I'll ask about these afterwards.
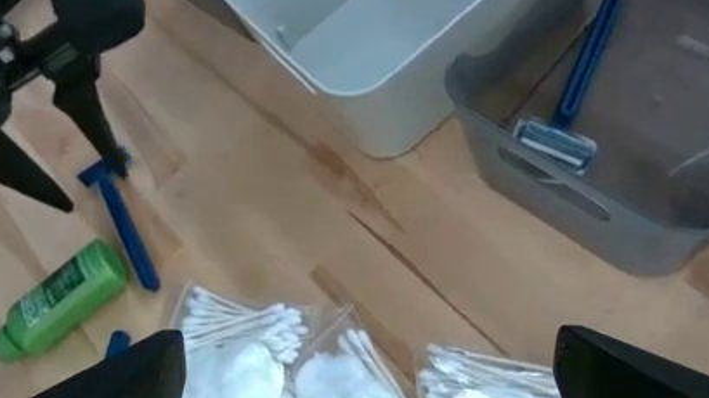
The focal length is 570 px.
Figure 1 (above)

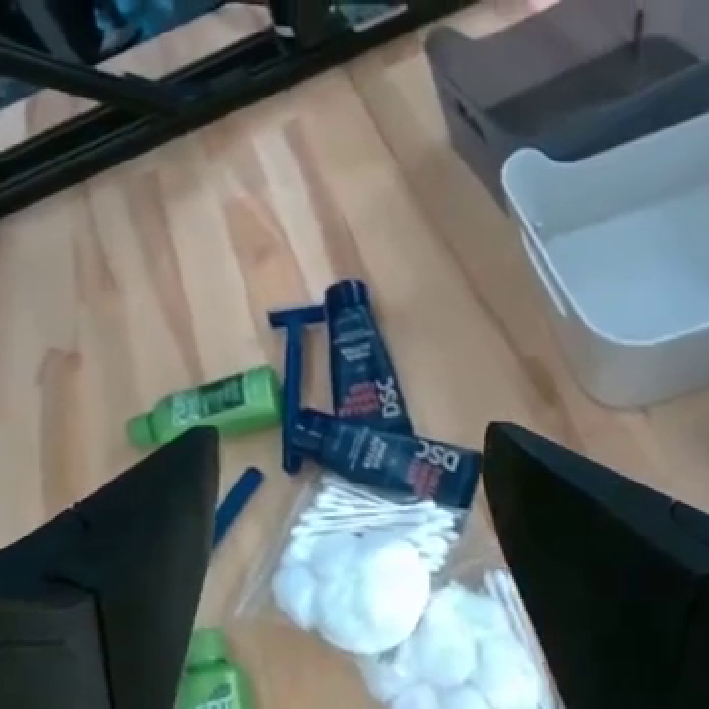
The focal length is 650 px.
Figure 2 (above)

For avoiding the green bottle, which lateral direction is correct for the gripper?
right
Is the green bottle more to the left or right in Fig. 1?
left
